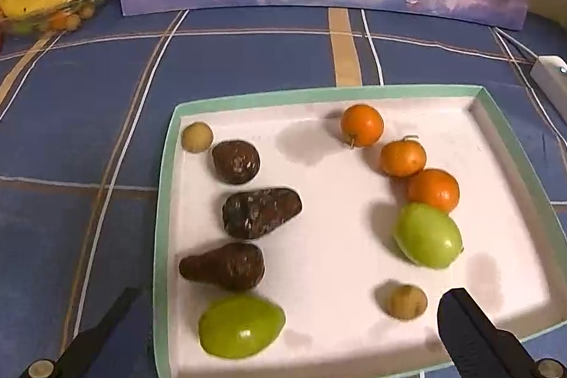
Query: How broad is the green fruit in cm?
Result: The green fruit measures 5.1 cm across.
